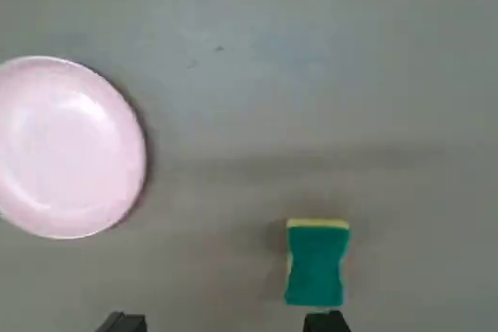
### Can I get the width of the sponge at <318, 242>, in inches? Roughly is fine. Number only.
2

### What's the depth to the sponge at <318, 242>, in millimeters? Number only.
411

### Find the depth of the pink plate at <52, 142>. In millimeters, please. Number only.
412

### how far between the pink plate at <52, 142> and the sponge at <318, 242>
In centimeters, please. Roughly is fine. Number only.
32

